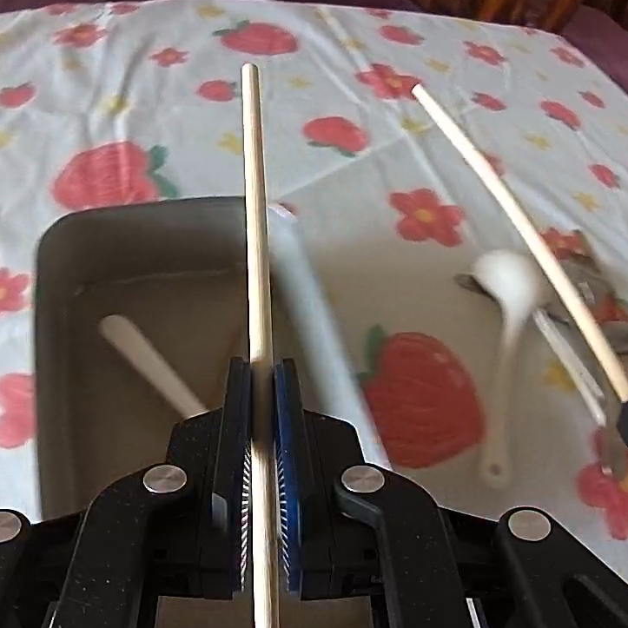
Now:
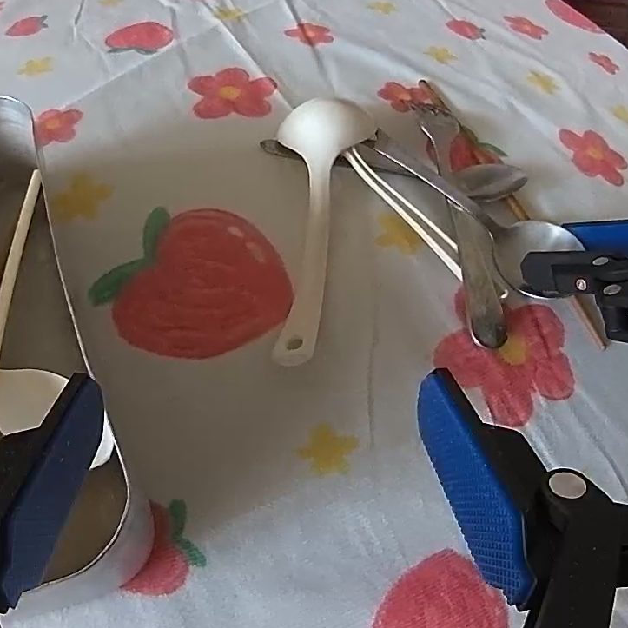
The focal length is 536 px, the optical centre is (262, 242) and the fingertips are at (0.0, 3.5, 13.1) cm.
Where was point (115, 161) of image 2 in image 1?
[331, 267]
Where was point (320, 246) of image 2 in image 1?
[510, 385]
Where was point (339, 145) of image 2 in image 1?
[531, 303]
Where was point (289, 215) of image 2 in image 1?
[480, 348]
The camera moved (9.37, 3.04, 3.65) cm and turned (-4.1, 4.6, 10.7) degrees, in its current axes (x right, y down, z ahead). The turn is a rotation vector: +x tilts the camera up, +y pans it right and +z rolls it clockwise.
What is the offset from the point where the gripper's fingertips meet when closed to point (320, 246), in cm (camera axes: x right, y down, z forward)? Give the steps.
In image 1: (510, 385)
Lens distortion: too large to triangulate
Depth by eye ≈ 24.1 cm
Right of the camera = (x − centre x) × depth / focal length = (320 − 262) × 24.1 / 536 = 2.6 cm
Down from the camera = (y − centre y) × depth / focal length = (246 − 242) × 24.1 / 536 = 0.2 cm
From the fingertips = (right, down, depth) − fingertips = (2.6, 0.2, 24.1) − (0.0, 3.5, 13.1) = (2.6, -3.3, 11.0) cm
Is that point where the fingertips would close? no
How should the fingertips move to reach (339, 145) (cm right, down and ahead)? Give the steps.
In image 1: (531, 303)
Lens distortion: too large to triangulate
Depth by eye ≈ 25.7 cm
Right of the camera = (x − centre x) × depth / focal length = (339 − 262) × 25.7 / 536 = 3.7 cm
Down from the camera = (y − centre y) × depth / focal length = (145 − 242) × 25.7 / 536 = -4.7 cm
From the fingertips = (right, down, depth) − fingertips = (3.7, -4.7, 25.7) − (0.0, 3.5, 13.1) = (3.7, -8.2, 12.6) cm
Is that point where the fingertips would close? no
